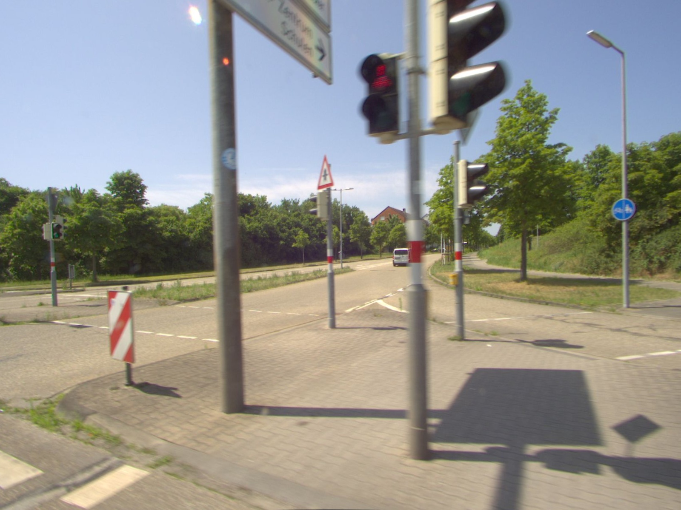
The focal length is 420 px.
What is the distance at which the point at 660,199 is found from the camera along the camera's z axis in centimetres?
2221

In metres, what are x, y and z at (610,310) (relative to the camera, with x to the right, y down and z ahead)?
(7.76, 1.55, 12.29)

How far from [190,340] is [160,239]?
1601 inches

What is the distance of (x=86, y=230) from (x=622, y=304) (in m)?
33.9

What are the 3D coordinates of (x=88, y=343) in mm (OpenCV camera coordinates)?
(-4720, 1598, 7628)

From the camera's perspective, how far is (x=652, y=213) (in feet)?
72.6

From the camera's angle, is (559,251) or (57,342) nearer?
(57,342)

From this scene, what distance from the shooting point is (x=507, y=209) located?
20283 millimetres

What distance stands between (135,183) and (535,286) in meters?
41.4

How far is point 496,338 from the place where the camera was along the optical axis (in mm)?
8277

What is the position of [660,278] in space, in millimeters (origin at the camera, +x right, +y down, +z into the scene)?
(14923, 1049, 20024)

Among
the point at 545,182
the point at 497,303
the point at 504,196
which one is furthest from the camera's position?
the point at 504,196

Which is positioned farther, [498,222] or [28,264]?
[28,264]

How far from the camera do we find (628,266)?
22.1m

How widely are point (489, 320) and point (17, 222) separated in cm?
4076

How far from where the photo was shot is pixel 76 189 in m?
45.4

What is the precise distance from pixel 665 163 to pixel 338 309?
20.3 meters

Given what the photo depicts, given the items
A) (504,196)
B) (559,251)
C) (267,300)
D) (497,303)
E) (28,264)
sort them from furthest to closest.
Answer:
(28,264) > (559,251) > (504,196) > (267,300) > (497,303)

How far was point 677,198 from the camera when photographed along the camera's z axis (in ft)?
70.3

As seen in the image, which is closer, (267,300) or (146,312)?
(146,312)

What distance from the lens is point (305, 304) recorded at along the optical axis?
570 inches

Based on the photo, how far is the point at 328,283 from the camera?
81.4 ft

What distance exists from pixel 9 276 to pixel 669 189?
49.6m
